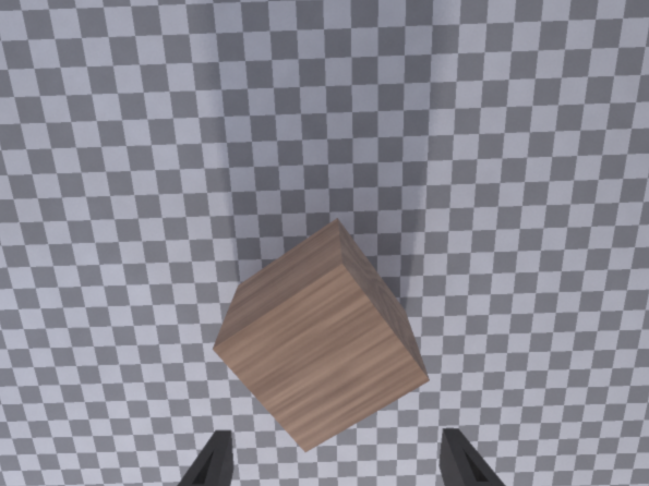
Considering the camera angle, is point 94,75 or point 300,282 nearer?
point 300,282

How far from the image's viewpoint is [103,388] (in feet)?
0.805

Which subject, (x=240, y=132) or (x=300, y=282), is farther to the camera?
(x=240, y=132)

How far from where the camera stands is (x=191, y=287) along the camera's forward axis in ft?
0.748

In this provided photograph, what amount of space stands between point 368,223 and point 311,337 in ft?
0.216

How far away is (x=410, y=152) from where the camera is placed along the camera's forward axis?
208 mm

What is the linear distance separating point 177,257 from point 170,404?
80mm

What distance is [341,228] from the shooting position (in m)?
0.210

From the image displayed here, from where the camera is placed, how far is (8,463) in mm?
260

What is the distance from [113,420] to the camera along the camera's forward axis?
252 mm

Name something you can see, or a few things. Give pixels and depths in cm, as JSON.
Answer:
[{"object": "cube", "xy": [321, 338], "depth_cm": 17.3}]

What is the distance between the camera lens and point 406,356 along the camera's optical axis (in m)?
0.176

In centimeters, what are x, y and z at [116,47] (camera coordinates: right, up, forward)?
(-8.2, 7.7, 19.5)

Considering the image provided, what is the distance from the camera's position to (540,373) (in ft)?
0.799

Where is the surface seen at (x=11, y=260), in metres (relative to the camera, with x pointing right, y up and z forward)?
(-0.142, -0.008, 0.224)

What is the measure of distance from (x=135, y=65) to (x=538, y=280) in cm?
19.7

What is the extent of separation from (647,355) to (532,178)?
11.1 centimetres
